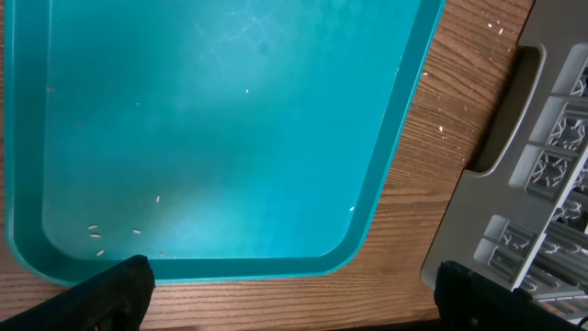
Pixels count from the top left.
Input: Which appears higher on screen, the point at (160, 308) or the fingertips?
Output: the fingertips
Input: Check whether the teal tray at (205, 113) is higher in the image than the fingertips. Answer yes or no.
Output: yes
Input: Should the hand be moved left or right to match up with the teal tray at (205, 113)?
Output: left
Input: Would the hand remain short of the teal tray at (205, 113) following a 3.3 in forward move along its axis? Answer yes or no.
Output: yes
